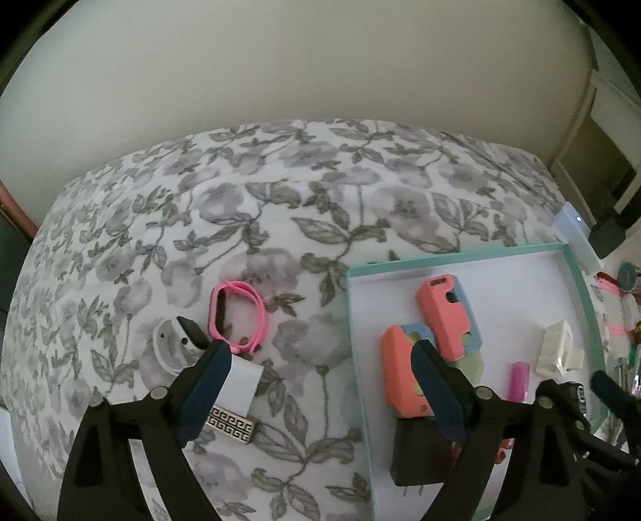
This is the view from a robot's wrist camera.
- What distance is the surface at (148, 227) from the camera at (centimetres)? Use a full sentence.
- The camera sees the surface at (148, 227) at a depth of 26.6 cm.
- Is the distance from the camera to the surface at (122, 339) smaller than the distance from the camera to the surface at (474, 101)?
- yes
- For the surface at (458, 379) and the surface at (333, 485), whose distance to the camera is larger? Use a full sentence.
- Of the pair the surface at (458, 379) and the surface at (333, 485), the one farther out is the surface at (333, 485).
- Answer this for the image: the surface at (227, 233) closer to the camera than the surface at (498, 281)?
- no
